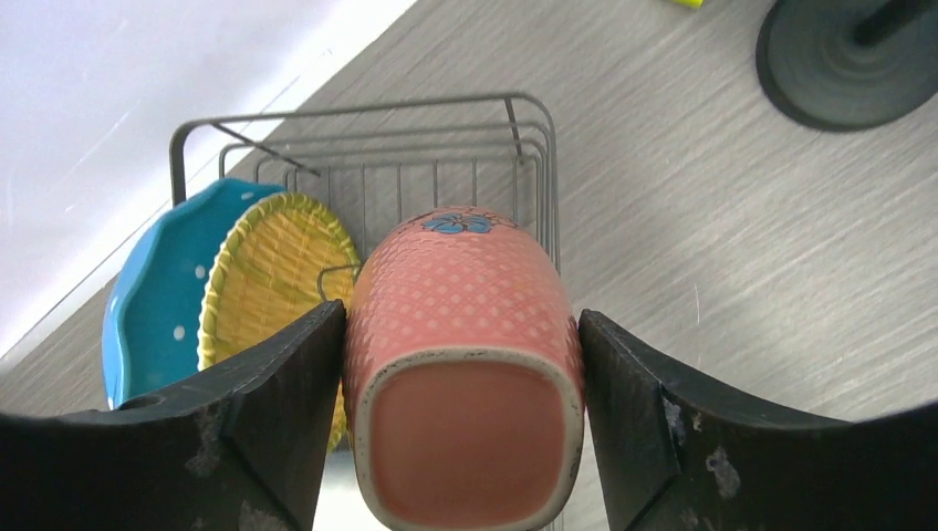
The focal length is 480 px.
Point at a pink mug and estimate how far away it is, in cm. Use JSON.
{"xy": [464, 362], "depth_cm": 12.3}
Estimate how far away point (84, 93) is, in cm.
31.4
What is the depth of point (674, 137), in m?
0.338
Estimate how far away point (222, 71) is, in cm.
36.7
